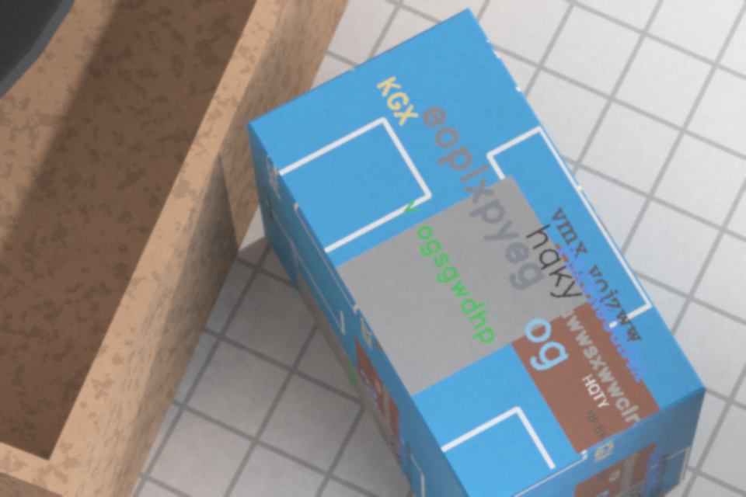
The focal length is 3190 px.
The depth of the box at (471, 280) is 76.7 centimeters.
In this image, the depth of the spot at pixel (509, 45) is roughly 87.6 centimeters.
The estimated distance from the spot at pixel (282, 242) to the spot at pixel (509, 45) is 9.3 centimeters.
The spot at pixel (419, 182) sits 77.6 centimeters from the camera.
